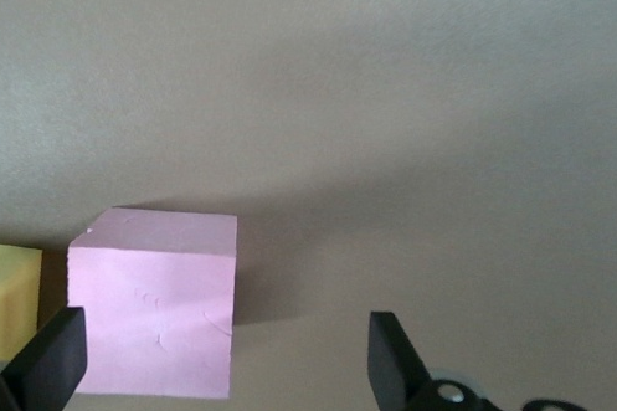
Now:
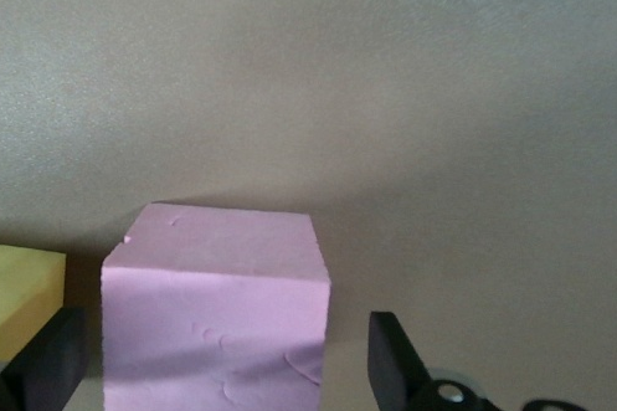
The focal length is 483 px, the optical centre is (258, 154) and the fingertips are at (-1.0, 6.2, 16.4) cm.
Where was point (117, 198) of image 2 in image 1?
[84, 204]
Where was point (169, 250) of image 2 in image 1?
[120, 237]
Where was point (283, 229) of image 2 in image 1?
[212, 224]
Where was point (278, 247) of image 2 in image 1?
[204, 236]
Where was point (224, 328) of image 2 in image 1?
[158, 293]
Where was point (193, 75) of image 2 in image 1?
[144, 107]
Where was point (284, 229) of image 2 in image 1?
[213, 224]
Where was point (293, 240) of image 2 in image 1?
[218, 231]
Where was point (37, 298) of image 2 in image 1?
[19, 279]
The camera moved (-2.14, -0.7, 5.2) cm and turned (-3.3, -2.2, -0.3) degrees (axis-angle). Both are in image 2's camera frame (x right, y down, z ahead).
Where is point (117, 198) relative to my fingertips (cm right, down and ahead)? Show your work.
Match in image 1: (84, 204)
Lens distortion: small
With the camera's turn undone = (84, 204) rotated by (3.3, 2.2, 0.3) degrees = (105, 175)
Parallax in y = 175 - 198 = -23 px
Pixels from centre = 175 - 154 = 21 px
Depth = (focal length × move down - pixels from centre × move ahead) / parallax = (483 × (-0.7) - 21 × 5.2) / (-23) = (-338.1 - 109.2) / (-23) = -447.3 / (-23) = 19.4 cm
Right of the camera = (x - centre x) × depth / focal length = (117 - 258) × 19.4 / 483 = -5.7 cm
Down from the camera = (y - centre y) × depth / focal length = (198 - 154) × 19.4 / 483 = 1.8 cm
From the fingertips = (right, down, depth) - fingertips = (-5.7, 1.8, 19.4) - (-1.0, 6.2, 16.4) = (-4.7, -4.4, 3.0) cm
Between the fingers? no
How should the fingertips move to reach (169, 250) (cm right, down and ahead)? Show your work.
Match in image 1: (120, 237)
Lens distortion: small
With the camera's turn undone = (120, 237) rotated by (3.3, 2.2, 0.3) degrees = (141, 207)
Parallax in y = 207 - 250 = -43 px
Pixels from centre = 207 - 154 = 53 px
Depth = (focal length × move down - pixels from centre × move ahead) / parallax = (483 × (-0.7) - 53 × 5.2) / (-43) = (-338.1 - 275.6) / (-43) = -613.7 / (-43) = 14.3 cm
Right of the camera = (x - centre x) × depth / focal length = (169 - 258) × 14.3 / 483 = -2.6 cm
Down from the camera = (y - centre y) × depth / focal length = (250 - 154) × 14.3 / 483 = 2.8 cm
From the fingertips = (right, down, depth) - fingertips = (-2.6, 2.8, 14.3) - (-1.0, 6.2, 16.4) = (-1.6, -3.4, -2.1) cm
Between the fingers? no
